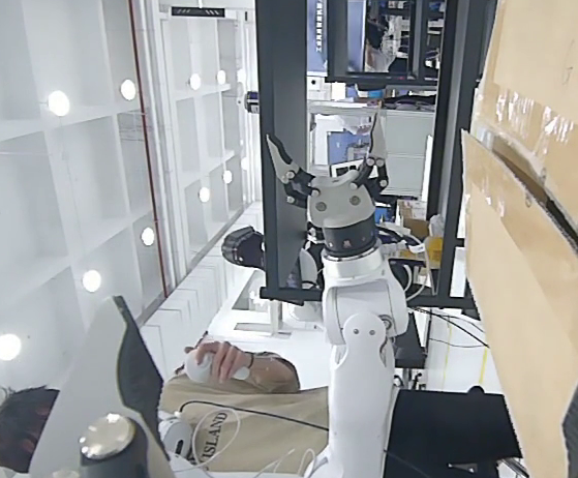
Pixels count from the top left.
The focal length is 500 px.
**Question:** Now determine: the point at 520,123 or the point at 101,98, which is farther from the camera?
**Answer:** the point at 101,98

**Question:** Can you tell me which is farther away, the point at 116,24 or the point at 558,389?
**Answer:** the point at 116,24

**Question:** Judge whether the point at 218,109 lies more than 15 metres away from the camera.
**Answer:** no

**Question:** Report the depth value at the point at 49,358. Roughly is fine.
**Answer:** 5.0 metres

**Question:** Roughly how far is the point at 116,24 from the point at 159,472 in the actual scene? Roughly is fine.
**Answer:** 6.1 metres

